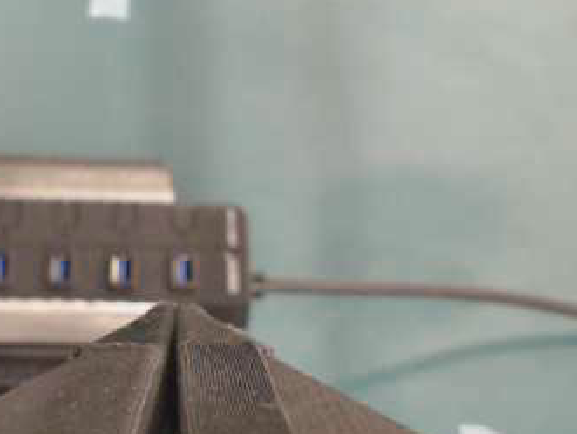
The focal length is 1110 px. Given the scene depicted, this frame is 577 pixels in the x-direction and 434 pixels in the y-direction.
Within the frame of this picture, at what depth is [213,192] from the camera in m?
0.458

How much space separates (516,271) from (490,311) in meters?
0.025

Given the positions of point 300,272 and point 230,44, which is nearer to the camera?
point 300,272

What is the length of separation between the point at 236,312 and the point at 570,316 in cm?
15.1

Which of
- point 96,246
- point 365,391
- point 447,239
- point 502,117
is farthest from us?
point 502,117

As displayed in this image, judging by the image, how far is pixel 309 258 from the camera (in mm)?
441

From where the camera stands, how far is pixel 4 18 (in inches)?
20.24

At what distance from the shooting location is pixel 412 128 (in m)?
0.498

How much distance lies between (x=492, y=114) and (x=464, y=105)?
0.013m

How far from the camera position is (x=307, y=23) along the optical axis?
53.7cm

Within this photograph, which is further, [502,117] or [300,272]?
[502,117]

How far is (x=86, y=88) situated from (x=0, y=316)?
176mm

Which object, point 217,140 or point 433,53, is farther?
point 433,53

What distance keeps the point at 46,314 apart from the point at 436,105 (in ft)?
0.771

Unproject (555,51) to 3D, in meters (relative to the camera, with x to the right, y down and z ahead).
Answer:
(0.127, -0.079, 0.546)

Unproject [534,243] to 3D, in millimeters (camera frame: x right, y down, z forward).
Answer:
(100, 11, 462)

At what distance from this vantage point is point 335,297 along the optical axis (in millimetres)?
431

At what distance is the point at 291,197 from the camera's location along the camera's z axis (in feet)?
1.515

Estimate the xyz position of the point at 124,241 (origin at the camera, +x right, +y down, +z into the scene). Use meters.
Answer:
(-0.053, 0.008, 0.359)

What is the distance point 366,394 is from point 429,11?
0.745 ft

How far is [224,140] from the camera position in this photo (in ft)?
1.569

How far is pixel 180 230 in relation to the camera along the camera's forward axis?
365 millimetres

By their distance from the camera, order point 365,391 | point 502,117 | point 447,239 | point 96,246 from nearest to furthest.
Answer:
point 96,246 → point 365,391 → point 447,239 → point 502,117
